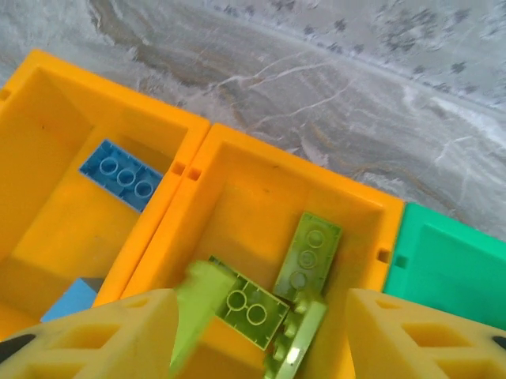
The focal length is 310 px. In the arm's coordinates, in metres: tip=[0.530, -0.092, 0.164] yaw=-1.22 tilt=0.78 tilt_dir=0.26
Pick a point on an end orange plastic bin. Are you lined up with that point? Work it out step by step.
End orange plastic bin: at (245, 193)
Going straight down, the gripper lands at: (245, 301)
Gap right in the image ≈ -0.001 m
Gap up in the image ≈ 0.080 m
Image right, in the arm's axes = (cos(yaw), sin(yaw)) = (cos(-1.22), sin(-1.22)) = (0.344, -0.939)
Image up, in the arm's axes = (-sin(yaw), cos(yaw)) = (0.939, 0.344)
Move = gap right · image right + gap up · image up = -0.001 · (0.344, -0.939) + 0.080 · (0.939, 0.344) = (0.075, 0.028) m
Target = tip + move = (0.530, -0.092) + (0.075, 0.028) = (0.605, -0.064) m
Distance to move = √(0.075² + 0.028²) = 0.080 m
Lined up (within 0.02 m)? 0.080 ≥ 0.02, so no
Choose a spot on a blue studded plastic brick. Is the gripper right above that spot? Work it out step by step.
Blue studded plastic brick: at (111, 167)
Going straight down, the gripper lands at: (245, 301)
Gap right in the image ≈ -0.100 m
Gap up in the image ≈ 0.093 m
Image right, in the arm's axes = (cos(yaw), sin(yaw)) = (cos(-1.22), sin(-1.22)) = (0.344, -0.939)
Image up, in the arm's axes = (-sin(yaw), cos(yaw)) = (0.939, 0.344)
Move = gap right · image right + gap up · image up = -0.100 · (0.344, -0.939) + 0.093 · (0.939, 0.344) = (0.053, 0.126) m
Target = tip + move = (0.530, -0.092) + (0.053, 0.126) = (0.583, 0.034) m
Distance to move = √(0.053² + 0.126²) = 0.137 m
Lined up (within 0.02 m)? 0.137 ≥ 0.02, so no
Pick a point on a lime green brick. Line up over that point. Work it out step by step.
Lime green brick: at (310, 256)
Going straight down, the gripper lands at: (245, 301)
Gap right in the image ≈ 0.046 m
Gap up in the image ≈ 0.031 m
Image right, in the arm's axes = (cos(yaw), sin(yaw)) = (cos(-1.22), sin(-1.22)) = (0.344, -0.939)
Image up, in the arm's axes = (-sin(yaw), cos(yaw)) = (0.939, 0.344)
Move = gap right · image right + gap up · image up = 0.046 · (0.344, -0.939) + 0.031 · (0.939, 0.344) = (0.045, -0.033) m
Target = tip + move = (0.530, -0.092) + (0.045, -0.033) = (0.575, -0.125) m
Distance to move = √(0.045² + (-0.033)²) = 0.056 m
Lined up before moving (within 0.02 m)? 0.056 ≥ 0.02, so no
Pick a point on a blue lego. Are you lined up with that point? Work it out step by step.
Blue lego: at (77, 299)
Going straight down, the gripper lands at: (245, 301)
Gap right in the image ≈ -0.103 m
Gap up in the image ≈ 0.001 m
Image right, in the arm's axes = (cos(yaw), sin(yaw)) = (cos(-1.22), sin(-1.22)) = (0.344, -0.939)
Image up, in the arm's axes = (-sin(yaw), cos(yaw)) = (0.939, 0.344)
Move = gap right · image right + gap up · image up = -0.103 · (0.344, -0.939) + 0.001 · (0.939, 0.344) = (-0.034, 0.097) m
Target = tip + move = (0.530, -0.092) + (-0.034, 0.097) = (0.496, 0.005) m
Distance to move = √((-0.034)² + 0.097²) = 0.103 m
Lined up (within 0.02 m)? 0.103 ≥ 0.02, so no
